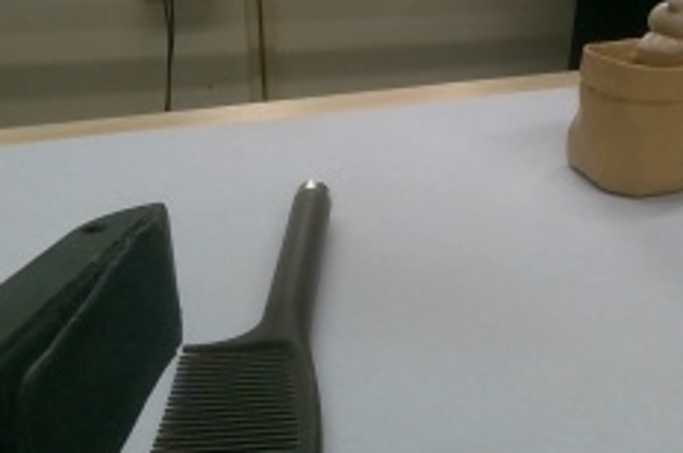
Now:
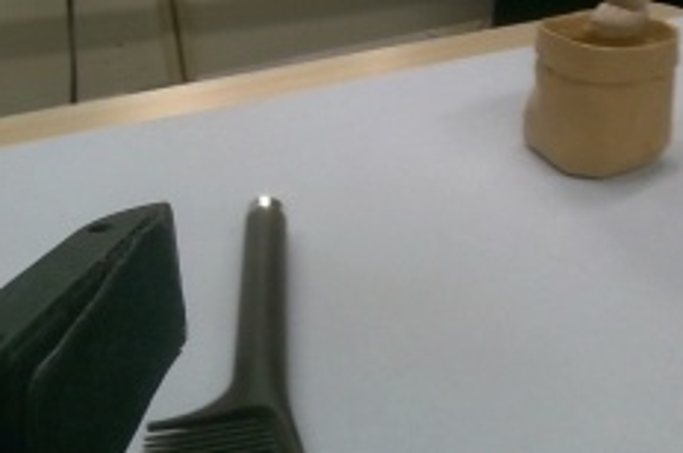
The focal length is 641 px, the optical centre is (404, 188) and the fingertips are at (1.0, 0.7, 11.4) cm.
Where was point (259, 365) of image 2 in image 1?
[289, 311]
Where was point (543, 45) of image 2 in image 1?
[587, 67]
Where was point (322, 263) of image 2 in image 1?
[359, 247]
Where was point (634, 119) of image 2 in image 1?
[672, 138]
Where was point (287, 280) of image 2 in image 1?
[323, 251]
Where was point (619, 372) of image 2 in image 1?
[631, 358]
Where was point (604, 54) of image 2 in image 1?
[644, 72]
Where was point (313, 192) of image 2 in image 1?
[361, 190]
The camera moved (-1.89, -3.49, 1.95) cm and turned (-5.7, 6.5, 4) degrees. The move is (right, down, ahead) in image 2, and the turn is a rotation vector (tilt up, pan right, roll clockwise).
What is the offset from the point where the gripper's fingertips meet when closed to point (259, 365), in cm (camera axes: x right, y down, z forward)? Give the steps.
Same point in image 1: (289, 311)
Lens distortion: small
With the camera's turn undone = (289, 311) rotated by (5.7, -6.5, -4) degrees = (221, 259)
Parallax in y = 259 - 365 = -106 px
Pixels from centre = 259 - 188 = 71 px
Depth = (focal length · move down - pixels from centre · move ahead) / parallax = (641 · (-3.49) - 71 · 1.95) / (-106) = (-2237.09 - 138.45) / (-106) = -2375.54 / (-106) = 22.4 cm
Right of the camera = (x - centre x) · depth / focal length = (259 - 404) · 22.4 / 641 = -5.1 cm
Down from the camera = (y - centre y) · depth / focal length = (365 - 188) · 22.4 / 641 = 6.2 cm
From the fingertips = (right, down, depth) - fingertips = (-5.1, 6.2, 22.4) - (1.0, 0.7, 11.4) = (-6.1, 5.5, 11.0) cm
Is that point where the fingertips would close? no
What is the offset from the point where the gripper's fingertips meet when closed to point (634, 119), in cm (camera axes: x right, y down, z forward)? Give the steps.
Same point in image 1: (672, 138)
Lens distortion: small
With the camera's turn undone = (672, 138) rotated by (5.7, -6.5, -4) degrees = (587, 61)
Parallax in y = 61 - 119 = -58 px
Pixels from centre = 61 - 188 = -127 px
Depth = (focal length · move down - pixels from centre · move ahead) / parallax = (641 · (-3.49) - (-127) · 1.95) / (-58) = (-2237.09 - (-247.65)) / (-58) = -1989.44 / (-58) = 34.3 cm
Right of the camera = (x - centre x) · depth / focal length = (634 - 404) · 34.3 / 641 = 12.3 cm
Down from the camera = (y - centre y) · depth / focal length = (119 - 188) · 34.3 / 641 = -3.7 cm
From the fingertips = (right, down, depth) - fingertips = (12.3, -3.7, 34.3) - (1.0, 0.7, 11.4) = (11.3, -4.4, 22.9) cm
Is that point where the fingertips would close? no
